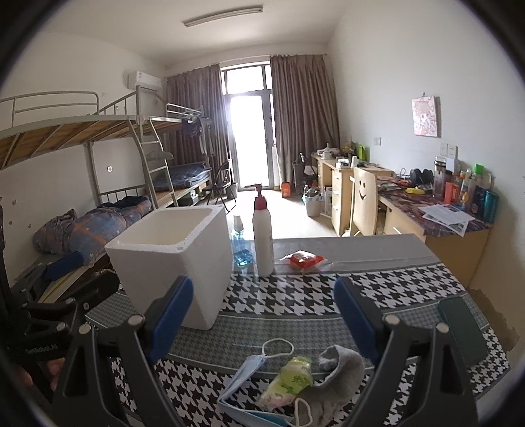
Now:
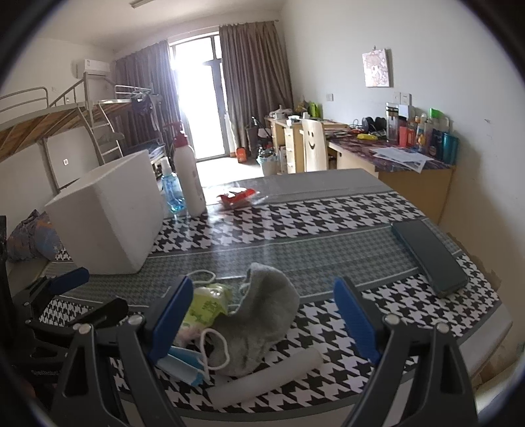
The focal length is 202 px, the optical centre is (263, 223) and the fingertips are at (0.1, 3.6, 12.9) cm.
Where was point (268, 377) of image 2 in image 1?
out of view
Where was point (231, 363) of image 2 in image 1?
[312, 422]
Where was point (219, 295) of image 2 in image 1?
[308, 372]
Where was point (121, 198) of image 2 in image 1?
[201, 262]
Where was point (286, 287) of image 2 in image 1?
[359, 366]
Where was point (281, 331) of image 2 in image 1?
[349, 397]
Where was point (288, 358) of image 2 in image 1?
[349, 415]
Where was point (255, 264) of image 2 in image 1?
[340, 348]
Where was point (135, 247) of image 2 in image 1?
[210, 307]
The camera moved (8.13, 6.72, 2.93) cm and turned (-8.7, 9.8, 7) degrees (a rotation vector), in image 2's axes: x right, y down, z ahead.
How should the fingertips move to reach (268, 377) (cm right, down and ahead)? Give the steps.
Match in image 1: out of view, so can't triangulate
Depth ≈ 13.7 cm
Right of the camera ≈ 0.4 cm
Down from the camera ≈ 13.3 cm
Offset = (right, down, depth) - fingertips = (0.4, 13.3, 13.7) - (0.1, 3.6, 12.9) = (0.3, 9.7, 0.8) cm
Is that point where the fingertips would close? no
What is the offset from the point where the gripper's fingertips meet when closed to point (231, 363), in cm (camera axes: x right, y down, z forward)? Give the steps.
Match in image 1: (312, 422)
Lens distortion: too large to triangulate
Depth ≈ 14.8 cm
Right of the camera ≈ -2.8 cm
Down from the camera ≈ 12.5 cm
Offset = (right, down, depth) - fingertips = (-2.8, 12.5, 14.8) - (0.1, 3.6, 12.9) = (-2.9, 8.9, 1.9) cm
Is that point where the fingertips would close? no
